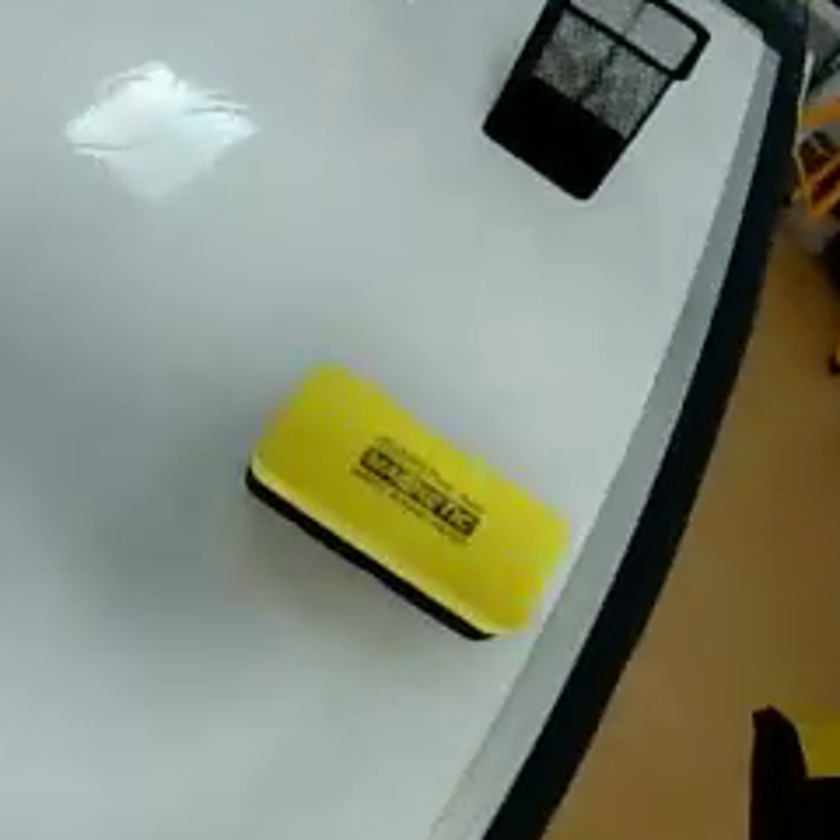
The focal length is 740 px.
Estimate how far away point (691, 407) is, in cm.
33.1
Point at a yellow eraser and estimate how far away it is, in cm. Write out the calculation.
Position in the image: (344, 460)
Endpoints: (278, 415), (541, 595)
Span in pixels = √((541 - 278)² + (595 - 415)²) = 319 px
Physical span ≈ 10.9 cm
Depth = focal length · physical span / span in pixels = 740 · 10.9 / 319 = 25.3 cm
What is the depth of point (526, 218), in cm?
35.7
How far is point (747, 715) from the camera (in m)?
1.081
